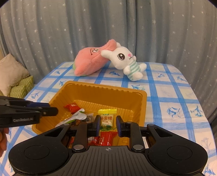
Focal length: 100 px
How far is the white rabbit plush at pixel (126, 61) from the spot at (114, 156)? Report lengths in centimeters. 36.5 cm
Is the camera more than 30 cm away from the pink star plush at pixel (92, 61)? Yes
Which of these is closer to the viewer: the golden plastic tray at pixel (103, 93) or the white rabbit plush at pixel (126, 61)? The golden plastic tray
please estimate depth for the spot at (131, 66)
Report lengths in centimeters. 38.5 cm
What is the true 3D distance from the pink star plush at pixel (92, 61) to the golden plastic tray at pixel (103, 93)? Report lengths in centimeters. 18.8 cm
